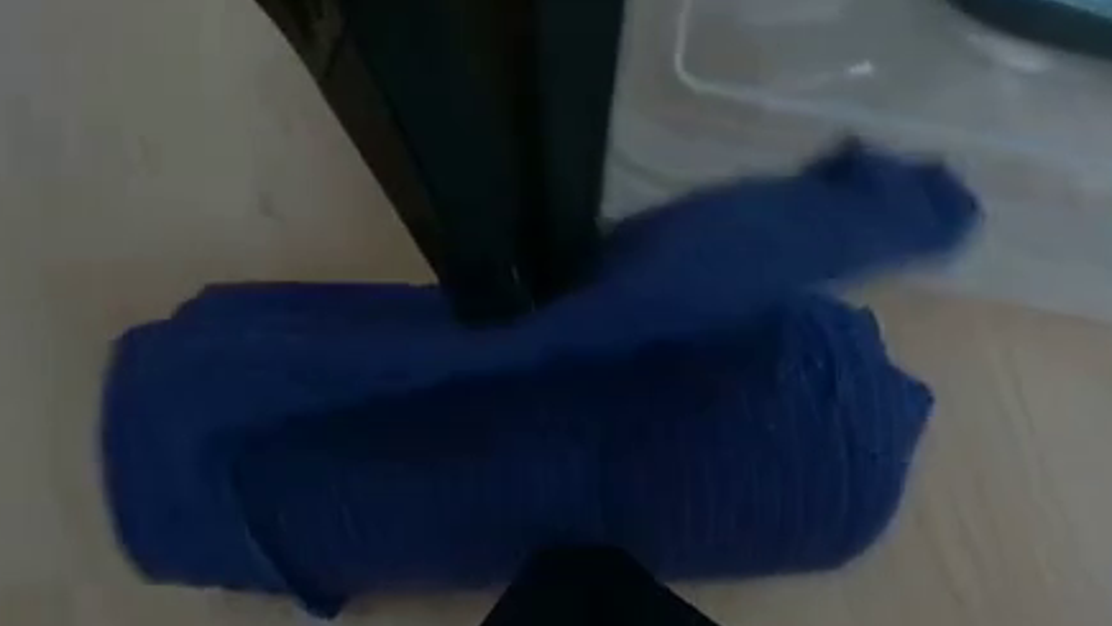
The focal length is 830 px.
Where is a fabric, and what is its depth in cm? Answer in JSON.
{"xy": [356, 445], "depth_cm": 11.0}
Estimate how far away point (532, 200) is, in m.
0.094
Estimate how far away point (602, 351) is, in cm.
10.5
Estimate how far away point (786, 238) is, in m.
0.098
